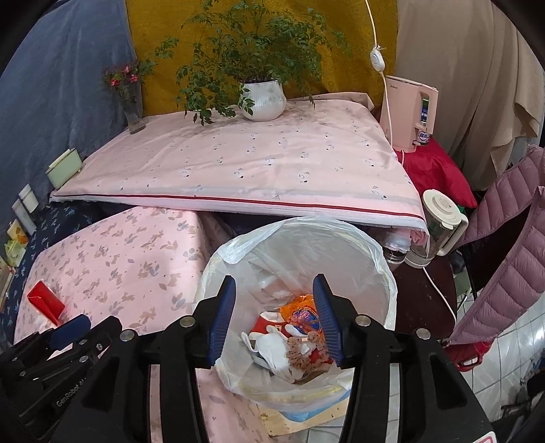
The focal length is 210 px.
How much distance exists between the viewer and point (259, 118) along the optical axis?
61.8 centimetres

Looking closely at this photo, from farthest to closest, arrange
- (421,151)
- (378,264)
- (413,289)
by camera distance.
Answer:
(421,151) > (413,289) > (378,264)

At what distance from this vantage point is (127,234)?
0.360 metres

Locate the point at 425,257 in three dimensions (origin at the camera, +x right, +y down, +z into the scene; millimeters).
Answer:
(460, 86, 518)

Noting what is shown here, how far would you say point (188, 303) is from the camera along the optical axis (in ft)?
0.824

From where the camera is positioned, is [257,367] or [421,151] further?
[421,151]

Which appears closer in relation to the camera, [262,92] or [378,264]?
[378,264]

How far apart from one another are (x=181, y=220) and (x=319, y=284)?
0.331m

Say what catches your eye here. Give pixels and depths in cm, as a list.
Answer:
- orange wrapper [300, 311]: 39.0 cm
- white-lined round trash bin [382, 262]: 25.0 cm
- beige fabric scrunchie [301, 349]: 33.1 cm

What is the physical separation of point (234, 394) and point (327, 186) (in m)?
0.337

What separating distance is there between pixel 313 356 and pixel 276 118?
682mm

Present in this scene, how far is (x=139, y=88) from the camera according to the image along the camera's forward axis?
2.539 feet

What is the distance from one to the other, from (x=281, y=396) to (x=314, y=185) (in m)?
0.312

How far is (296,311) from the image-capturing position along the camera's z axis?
1.279 feet

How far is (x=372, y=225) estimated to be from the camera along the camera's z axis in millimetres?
307

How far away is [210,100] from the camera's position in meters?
0.563

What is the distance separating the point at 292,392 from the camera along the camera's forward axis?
16.1 cm

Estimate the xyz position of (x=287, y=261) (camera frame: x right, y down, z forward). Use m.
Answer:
(0.024, 0.057, 0.363)
